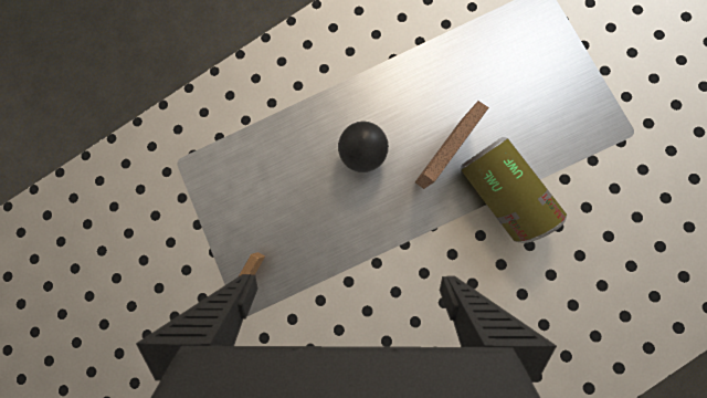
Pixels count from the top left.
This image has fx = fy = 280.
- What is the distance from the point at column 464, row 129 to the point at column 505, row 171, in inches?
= 3
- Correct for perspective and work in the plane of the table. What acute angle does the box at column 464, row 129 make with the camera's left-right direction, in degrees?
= 53
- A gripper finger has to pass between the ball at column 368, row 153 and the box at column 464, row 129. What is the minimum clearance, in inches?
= 2
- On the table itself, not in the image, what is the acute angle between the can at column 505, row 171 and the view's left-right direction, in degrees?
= 56
